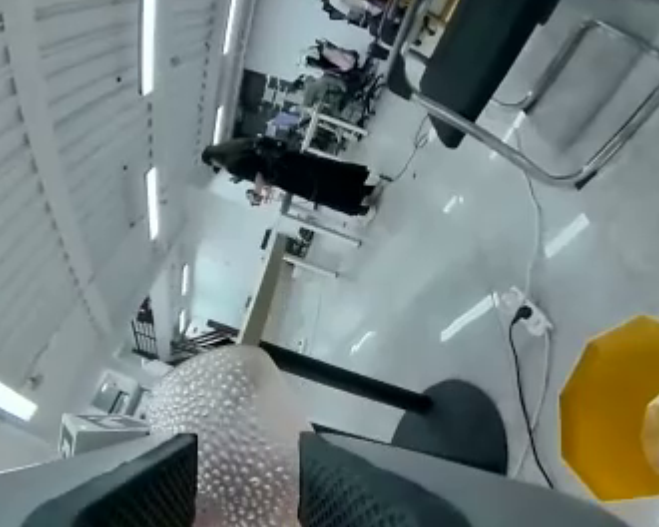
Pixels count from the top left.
I need to know which of pixel 22,456 and pixel 12,52 is farther from the camera.

pixel 22,456

I need to know which of pixel 524,326 and pixel 304,94 is farther from the camera.

pixel 304,94

I need to know which of pixel 22,74 and pixel 30,354 is farther from the camera.

pixel 30,354

Camera distance of pixel 290,188?

2.40 metres

